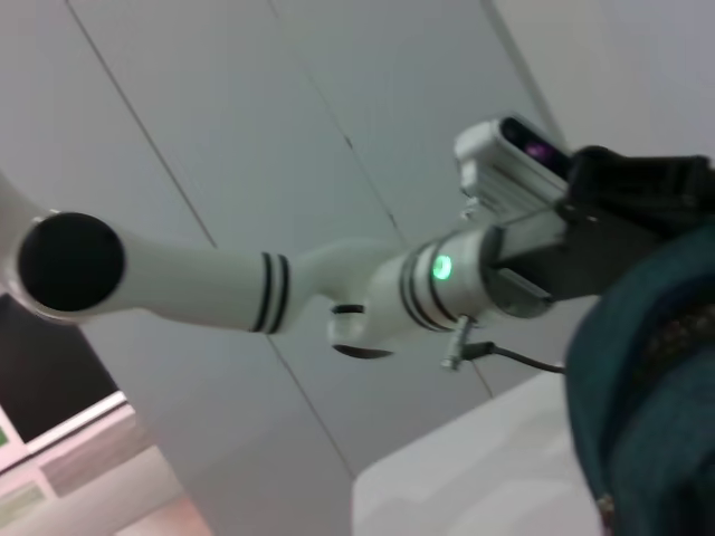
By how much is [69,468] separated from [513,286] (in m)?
3.496

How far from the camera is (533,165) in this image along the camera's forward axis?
0.393 meters

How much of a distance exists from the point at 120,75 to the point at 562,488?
1.194m

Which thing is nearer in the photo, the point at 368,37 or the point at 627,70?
the point at 627,70

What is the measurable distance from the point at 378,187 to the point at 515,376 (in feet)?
1.661

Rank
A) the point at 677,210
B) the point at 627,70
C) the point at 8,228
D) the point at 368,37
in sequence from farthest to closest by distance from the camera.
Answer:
the point at 368,37 → the point at 627,70 → the point at 8,228 → the point at 677,210

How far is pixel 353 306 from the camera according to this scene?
1.617 ft

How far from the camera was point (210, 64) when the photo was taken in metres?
1.339

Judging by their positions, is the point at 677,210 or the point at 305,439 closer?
the point at 677,210

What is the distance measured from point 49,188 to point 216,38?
1.496 feet

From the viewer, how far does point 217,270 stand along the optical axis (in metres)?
0.457

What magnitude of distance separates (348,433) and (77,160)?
31.93 inches

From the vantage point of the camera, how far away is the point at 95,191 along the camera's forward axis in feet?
4.551

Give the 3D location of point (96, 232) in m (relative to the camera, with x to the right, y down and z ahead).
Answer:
(-0.164, -0.023, 0.418)

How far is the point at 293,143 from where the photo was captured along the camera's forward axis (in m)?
1.369

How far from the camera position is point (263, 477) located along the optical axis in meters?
1.549

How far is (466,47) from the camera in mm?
1316

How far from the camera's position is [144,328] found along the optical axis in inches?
58.30

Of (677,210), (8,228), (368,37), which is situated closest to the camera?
(677,210)

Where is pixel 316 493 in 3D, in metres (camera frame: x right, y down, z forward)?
(-0.110, 0.508, 1.548)

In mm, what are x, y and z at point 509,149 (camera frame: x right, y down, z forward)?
(84, -71, 395)

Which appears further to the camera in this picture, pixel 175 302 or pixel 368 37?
pixel 368 37

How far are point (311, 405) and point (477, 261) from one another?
118.6 centimetres
